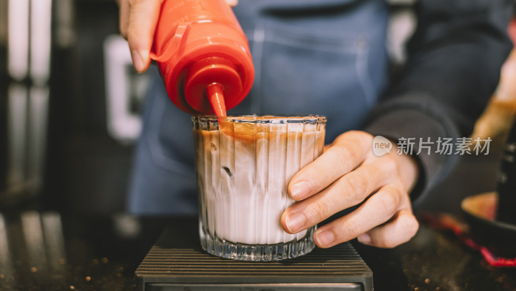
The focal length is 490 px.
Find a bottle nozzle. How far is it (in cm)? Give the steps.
Location: (216, 99)
Opposite edges: (212, 83), (221, 116)
Apparent size = sqrt((221 - 212)^2 + (116 - 83)^2) = 34 px
Physical size ≈ 2.2 cm
Distance = focal length * physical size / apparent size = 490 * 2.2 / 34 = 31.7 cm
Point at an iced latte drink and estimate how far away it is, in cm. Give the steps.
Location: (251, 183)
Opposite edges: (240, 259), (262, 117)
Apparent size = sqrt((262 - 240)^2 + (259 - 117)^2) = 144 px
Physical size ≈ 9.2 cm
Distance = focal length * physical size / apparent size = 490 * 9.2 / 144 = 31.3 cm
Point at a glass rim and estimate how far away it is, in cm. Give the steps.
Location: (264, 118)
Opposite edges: (191, 118), (326, 119)
Apparent size = sqrt((326 - 191)^2 + (119 - 118)^2) = 135 px
Physical size ≈ 8.4 cm
Distance = focal length * physical size / apparent size = 490 * 8.4 / 135 = 30.5 cm
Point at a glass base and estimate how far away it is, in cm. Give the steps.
Location: (257, 249)
Opposite edges: (202, 247), (313, 247)
Apparent size = 313 - 202 = 111 px
Physical size ≈ 7.3 cm
Distance = focal length * physical size / apparent size = 490 * 7.3 / 111 = 32.2 cm
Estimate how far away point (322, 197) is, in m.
0.32
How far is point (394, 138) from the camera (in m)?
0.36
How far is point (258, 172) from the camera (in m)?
0.31
